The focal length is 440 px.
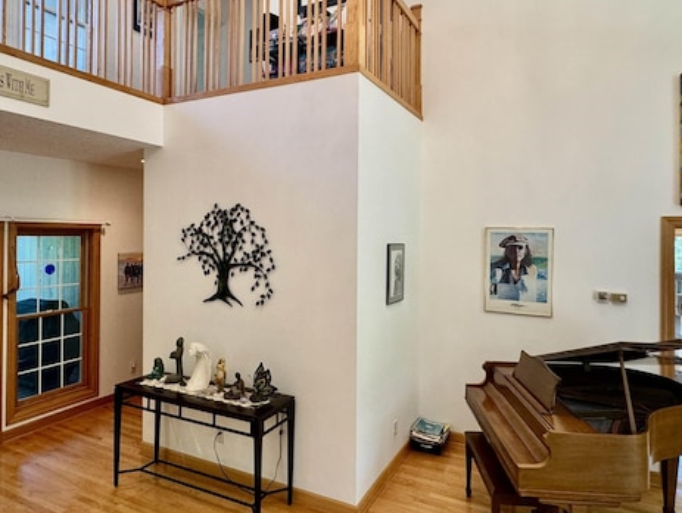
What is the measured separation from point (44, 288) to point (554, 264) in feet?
16.3

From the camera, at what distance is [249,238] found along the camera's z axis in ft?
11.2

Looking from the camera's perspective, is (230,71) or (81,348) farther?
(81,348)

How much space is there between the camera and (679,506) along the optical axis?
3401mm

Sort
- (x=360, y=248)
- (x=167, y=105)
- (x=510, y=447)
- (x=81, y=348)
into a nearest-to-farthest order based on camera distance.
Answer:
(x=510, y=447) < (x=360, y=248) < (x=167, y=105) < (x=81, y=348)

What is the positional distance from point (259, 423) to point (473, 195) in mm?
2734

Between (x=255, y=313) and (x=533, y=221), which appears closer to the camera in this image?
(x=255, y=313)

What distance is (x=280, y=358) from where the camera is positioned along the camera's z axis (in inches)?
131

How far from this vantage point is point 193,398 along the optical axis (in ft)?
10.5

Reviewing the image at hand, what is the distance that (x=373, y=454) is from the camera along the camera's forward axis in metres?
3.39

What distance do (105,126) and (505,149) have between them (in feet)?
11.1

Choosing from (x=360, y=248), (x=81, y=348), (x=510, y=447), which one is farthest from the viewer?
(x=81, y=348)

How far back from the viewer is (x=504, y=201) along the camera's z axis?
13.4 feet

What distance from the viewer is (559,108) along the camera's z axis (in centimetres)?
388

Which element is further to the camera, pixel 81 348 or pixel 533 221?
pixel 81 348

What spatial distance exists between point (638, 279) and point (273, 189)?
3.00m

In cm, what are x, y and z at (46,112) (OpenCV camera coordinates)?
(-201, -98, 287)

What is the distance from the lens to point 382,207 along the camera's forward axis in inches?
135

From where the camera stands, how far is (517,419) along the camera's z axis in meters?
2.72

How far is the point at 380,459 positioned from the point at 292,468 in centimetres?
71

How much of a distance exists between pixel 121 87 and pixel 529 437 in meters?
3.68

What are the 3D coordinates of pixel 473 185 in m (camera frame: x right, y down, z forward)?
(1.23, -0.67, 4.18)

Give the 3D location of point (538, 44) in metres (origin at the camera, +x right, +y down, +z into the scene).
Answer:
(1.73, -1.87, 3.93)
